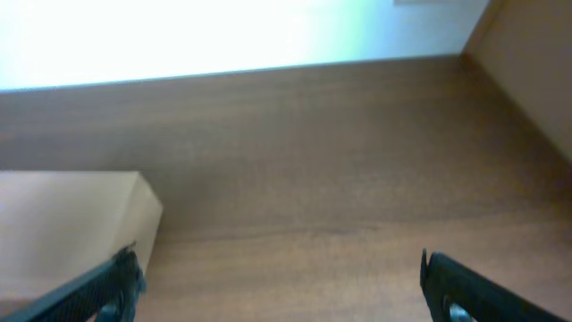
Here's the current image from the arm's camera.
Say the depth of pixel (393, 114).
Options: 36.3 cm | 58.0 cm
58.0 cm
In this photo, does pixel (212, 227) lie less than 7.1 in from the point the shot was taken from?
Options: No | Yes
No
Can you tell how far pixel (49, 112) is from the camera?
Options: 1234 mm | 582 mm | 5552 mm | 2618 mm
582 mm
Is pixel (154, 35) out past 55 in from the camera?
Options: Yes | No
No
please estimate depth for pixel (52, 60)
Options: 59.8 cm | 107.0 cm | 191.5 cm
59.8 cm
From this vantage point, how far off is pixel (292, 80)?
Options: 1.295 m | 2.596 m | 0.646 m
0.646 m
